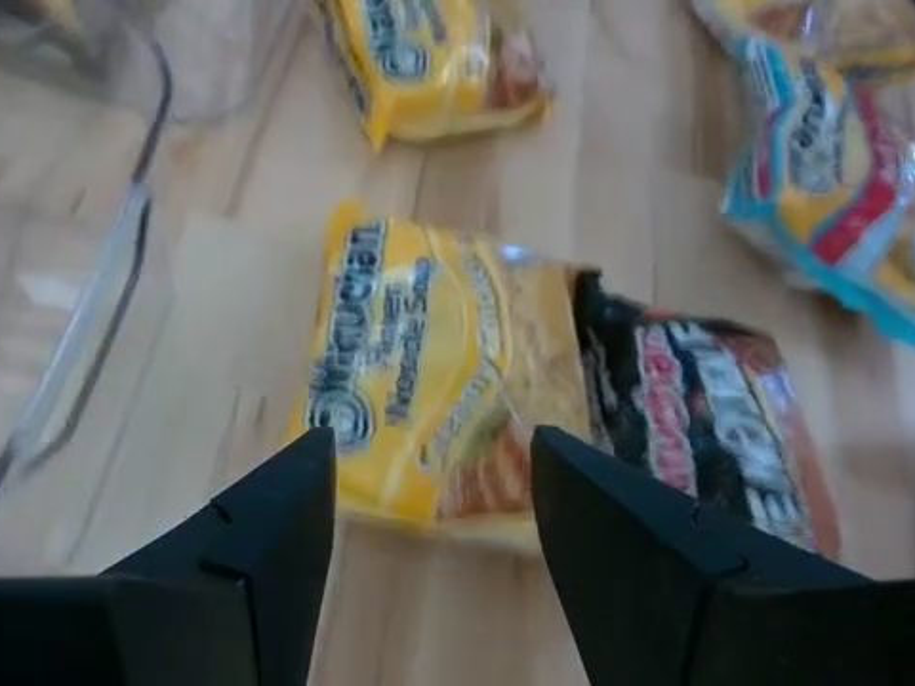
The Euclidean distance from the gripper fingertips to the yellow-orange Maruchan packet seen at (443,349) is 109mm.
